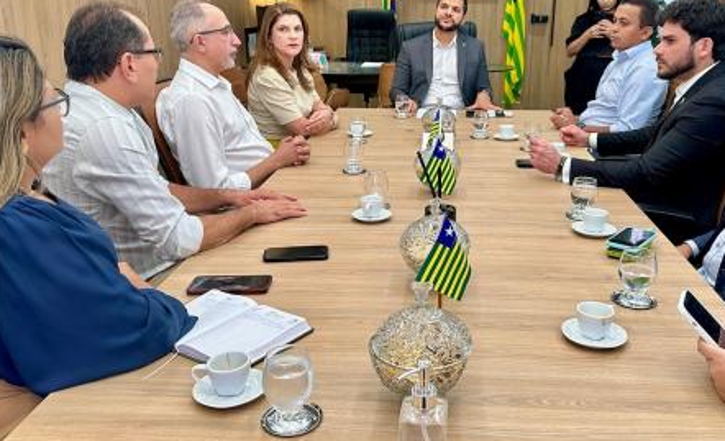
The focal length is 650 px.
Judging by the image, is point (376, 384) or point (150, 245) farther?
point (150, 245)

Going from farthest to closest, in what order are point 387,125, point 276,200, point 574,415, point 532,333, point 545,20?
point 545,20 → point 387,125 → point 276,200 → point 532,333 → point 574,415

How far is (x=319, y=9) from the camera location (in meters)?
8.65

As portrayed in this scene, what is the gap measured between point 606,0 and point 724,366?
17.2ft

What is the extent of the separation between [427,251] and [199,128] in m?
1.39

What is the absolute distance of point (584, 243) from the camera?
1.75 meters

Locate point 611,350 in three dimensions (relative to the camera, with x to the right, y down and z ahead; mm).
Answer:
(474, 247, 1206)

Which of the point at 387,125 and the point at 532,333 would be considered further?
the point at 387,125

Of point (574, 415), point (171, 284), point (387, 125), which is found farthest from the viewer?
point (387, 125)

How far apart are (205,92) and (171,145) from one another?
26 centimetres

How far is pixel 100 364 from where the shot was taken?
1.17m

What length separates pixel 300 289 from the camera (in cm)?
152

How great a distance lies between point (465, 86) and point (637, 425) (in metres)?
3.82

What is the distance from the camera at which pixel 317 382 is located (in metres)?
1.13

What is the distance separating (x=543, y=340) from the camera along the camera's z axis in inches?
49.1

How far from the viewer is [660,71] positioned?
270 centimetres

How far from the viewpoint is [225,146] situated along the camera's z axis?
9.74 ft

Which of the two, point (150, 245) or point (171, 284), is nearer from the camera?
point (171, 284)

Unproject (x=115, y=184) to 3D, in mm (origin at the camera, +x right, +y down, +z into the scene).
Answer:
(-715, -106, 1933)

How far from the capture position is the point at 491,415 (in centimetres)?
102

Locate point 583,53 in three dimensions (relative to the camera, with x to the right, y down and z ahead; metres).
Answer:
(2.02, -1.53, 5.75)

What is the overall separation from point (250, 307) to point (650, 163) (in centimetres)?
174

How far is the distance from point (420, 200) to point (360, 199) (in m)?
0.21
